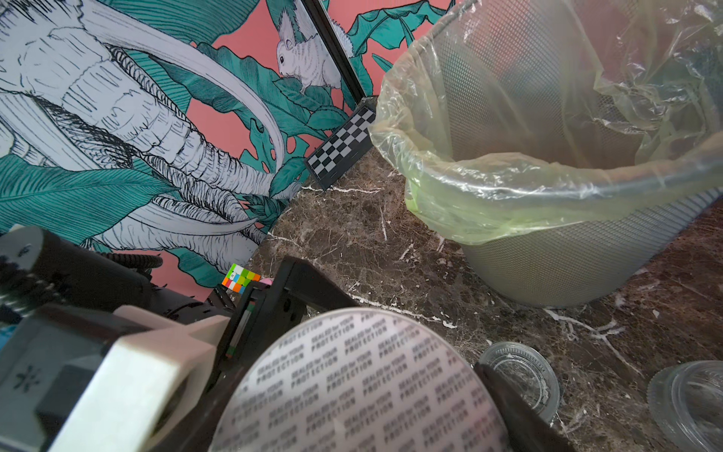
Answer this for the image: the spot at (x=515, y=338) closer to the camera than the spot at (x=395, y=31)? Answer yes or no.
Yes.
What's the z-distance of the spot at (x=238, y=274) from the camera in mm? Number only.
633
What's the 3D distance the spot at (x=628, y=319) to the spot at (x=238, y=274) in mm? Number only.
705
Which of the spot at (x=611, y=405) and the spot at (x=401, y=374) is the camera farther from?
spot at (x=611, y=405)
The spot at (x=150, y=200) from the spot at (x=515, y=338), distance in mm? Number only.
750
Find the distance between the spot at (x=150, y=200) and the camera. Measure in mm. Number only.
571
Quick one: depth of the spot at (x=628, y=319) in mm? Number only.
304
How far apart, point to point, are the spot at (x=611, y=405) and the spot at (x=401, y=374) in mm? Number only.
363
